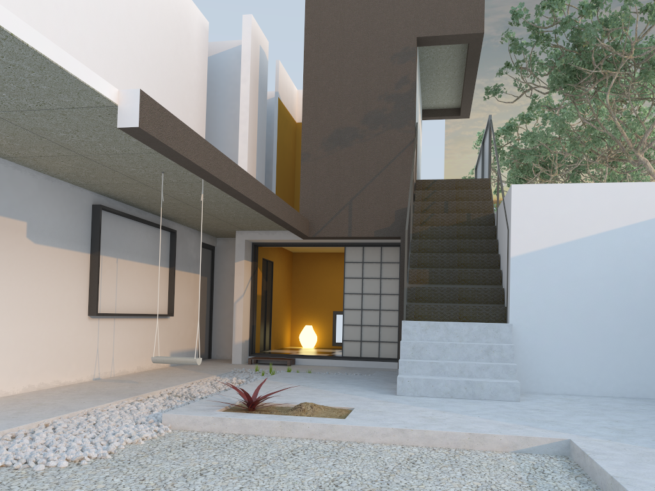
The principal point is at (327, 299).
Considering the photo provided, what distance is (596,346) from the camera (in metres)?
5.92

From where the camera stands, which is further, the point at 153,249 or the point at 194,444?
the point at 153,249

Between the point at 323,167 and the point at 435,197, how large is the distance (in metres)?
1.78

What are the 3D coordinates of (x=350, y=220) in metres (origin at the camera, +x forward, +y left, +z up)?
(8.63, -0.35, 1.19)

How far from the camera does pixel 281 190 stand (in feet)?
37.2

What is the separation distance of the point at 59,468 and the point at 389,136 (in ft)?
22.6

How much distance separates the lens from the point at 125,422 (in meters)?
4.30

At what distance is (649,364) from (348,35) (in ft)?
20.7

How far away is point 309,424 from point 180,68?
6.75 m

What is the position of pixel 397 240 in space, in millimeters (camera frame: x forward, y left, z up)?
(8924, -1107, 919)

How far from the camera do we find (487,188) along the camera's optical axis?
851 centimetres

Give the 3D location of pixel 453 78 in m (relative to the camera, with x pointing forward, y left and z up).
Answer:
(10.36, -2.32, 4.05)

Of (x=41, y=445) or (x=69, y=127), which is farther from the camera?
(x=69, y=127)

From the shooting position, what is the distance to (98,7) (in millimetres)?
6545

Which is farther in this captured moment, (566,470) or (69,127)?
(69,127)

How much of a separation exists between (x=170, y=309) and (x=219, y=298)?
187cm

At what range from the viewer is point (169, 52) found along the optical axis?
8.29 m

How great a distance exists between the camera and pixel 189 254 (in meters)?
9.08

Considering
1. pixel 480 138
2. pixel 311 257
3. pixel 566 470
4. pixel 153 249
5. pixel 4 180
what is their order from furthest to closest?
pixel 480 138 > pixel 311 257 > pixel 153 249 > pixel 4 180 > pixel 566 470

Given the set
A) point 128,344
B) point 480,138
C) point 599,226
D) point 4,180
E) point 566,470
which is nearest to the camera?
point 566,470

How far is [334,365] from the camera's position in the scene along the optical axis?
928cm

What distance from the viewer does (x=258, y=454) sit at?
139 inches

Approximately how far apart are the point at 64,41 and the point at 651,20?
21.8ft
